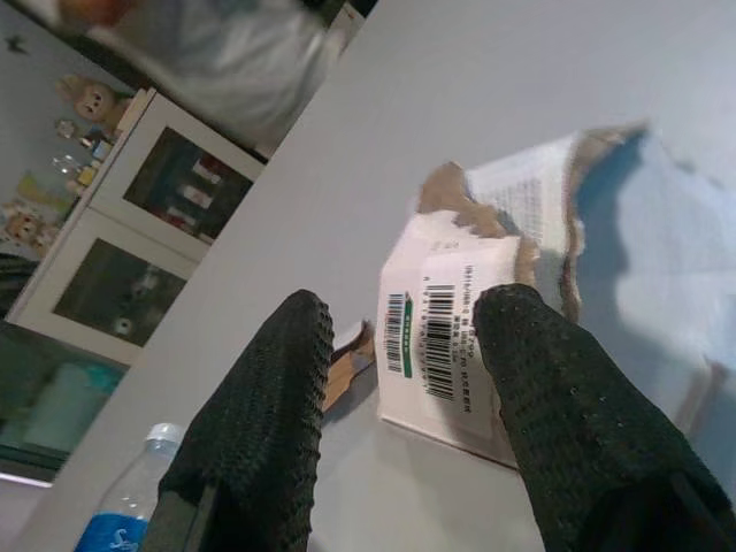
Query: Please report the distance between the lens and the spot at pixel (x=455, y=247). Report lengths in cm. Digits only.
Result: 15.0
Query: Please report the distance between the lens and the spot at pixel (x=420, y=477). Report lengths in cm. Digits only.
Result: 16.4
Query: Please report the distance between the lens and the spot at pixel (x=167, y=29). Report lengths in cm. Digits only.
Result: 85.8
Query: Please report the distance between the lens and the spot at pixel (x=550, y=457). Report lengths in cm. Digits only.
Result: 6.9
